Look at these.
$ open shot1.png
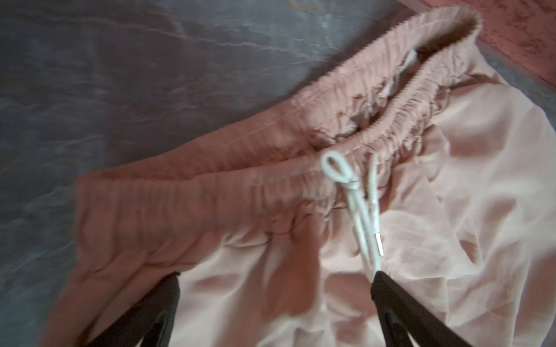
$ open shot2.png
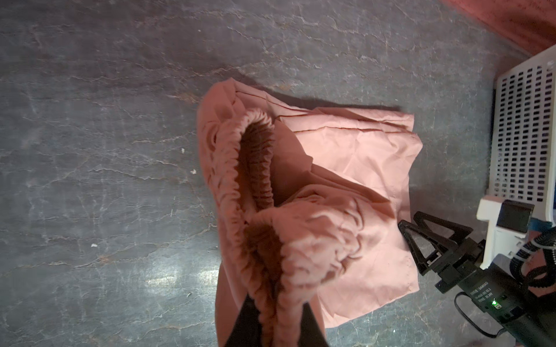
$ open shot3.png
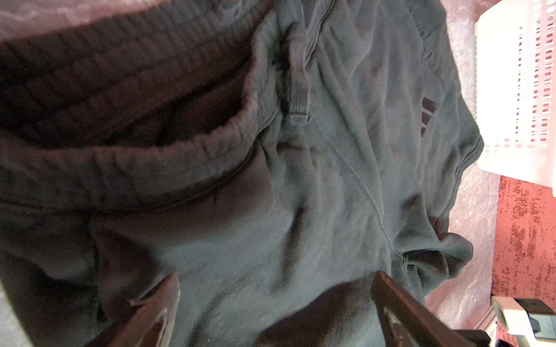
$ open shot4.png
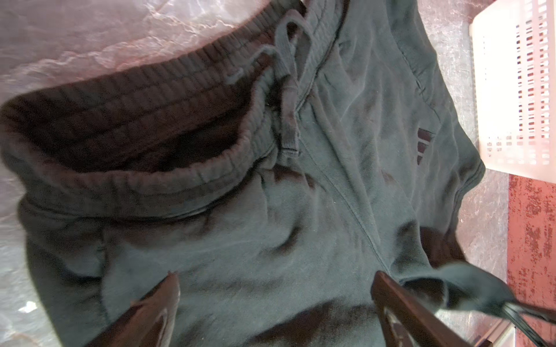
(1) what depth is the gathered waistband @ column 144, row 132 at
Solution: approx. 13.2 cm
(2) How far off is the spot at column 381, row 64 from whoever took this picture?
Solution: approx. 23.3 cm
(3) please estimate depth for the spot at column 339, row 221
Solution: approx. 18.9 cm
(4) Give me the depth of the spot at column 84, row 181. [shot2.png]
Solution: approx. 22.6 cm
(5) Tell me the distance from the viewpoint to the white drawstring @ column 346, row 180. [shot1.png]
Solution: approx. 12.2 cm
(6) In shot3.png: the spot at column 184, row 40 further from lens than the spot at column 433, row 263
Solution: no
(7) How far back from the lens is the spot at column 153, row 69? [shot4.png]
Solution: approx. 13.6 cm
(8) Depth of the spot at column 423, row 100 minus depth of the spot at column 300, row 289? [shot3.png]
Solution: approx. 11.3 cm
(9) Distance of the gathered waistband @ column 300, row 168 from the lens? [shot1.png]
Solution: approx. 12.3 cm
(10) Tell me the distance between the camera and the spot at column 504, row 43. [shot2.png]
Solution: approx. 46.5 cm
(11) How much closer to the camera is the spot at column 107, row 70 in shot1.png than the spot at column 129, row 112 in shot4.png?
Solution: 2.6 cm
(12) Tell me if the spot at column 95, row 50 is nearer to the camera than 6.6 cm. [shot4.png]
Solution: no
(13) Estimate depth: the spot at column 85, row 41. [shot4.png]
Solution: approx. 12.5 cm
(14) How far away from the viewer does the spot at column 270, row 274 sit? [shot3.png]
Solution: approx. 14.5 cm
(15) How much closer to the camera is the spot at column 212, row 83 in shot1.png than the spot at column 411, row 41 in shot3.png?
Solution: 11.8 cm
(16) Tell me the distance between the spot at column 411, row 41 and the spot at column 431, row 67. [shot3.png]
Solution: approx. 6.7 cm
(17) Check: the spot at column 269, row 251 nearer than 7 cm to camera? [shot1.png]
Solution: no
